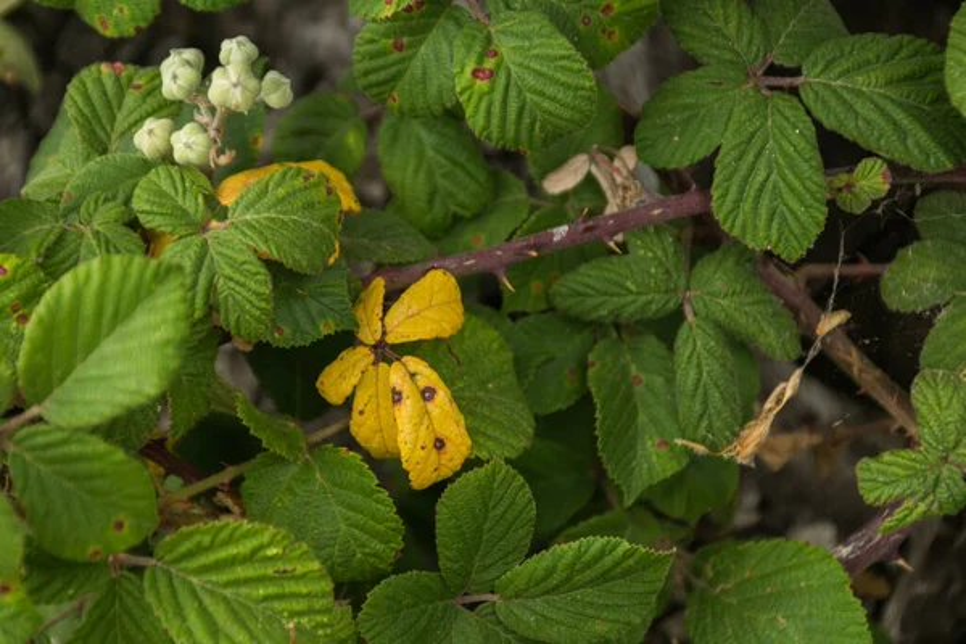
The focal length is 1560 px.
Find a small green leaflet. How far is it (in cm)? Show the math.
Pixel: (103, 340)
Edges: (41, 403), (174, 269)
Apparent size = sqrt((174 - 41)^2 + (403 - 269)^2) = 189 px
Physical size: about 4.8 cm
Depth = focal length * physical size / apparent size = 1560 * 4.8 / 189 = 39.6 cm
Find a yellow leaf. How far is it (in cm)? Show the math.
Pixel: (313, 166)
Edges: (221, 182), (351, 184)
Apparent size = sqrt((351 - 221)^2 + (184 - 182)^2) = 130 px
Physical size: about 4.2 cm
Depth = focal length * physical size / apparent size = 1560 * 4.2 / 130 = 50.4 cm
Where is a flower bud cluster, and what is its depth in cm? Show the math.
Pixel: (208, 94)
Edges: (140, 150), (256, 58)
Apparent size = sqrt((256 - 140)^2 + (150 - 58)^2) = 148 px
Physical size: about 4.6 cm
Depth = focal length * physical size / apparent size = 1560 * 4.6 / 148 = 48.5 cm
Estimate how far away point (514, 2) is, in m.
0.51
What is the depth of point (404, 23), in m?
0.52
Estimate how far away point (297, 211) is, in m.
0.48
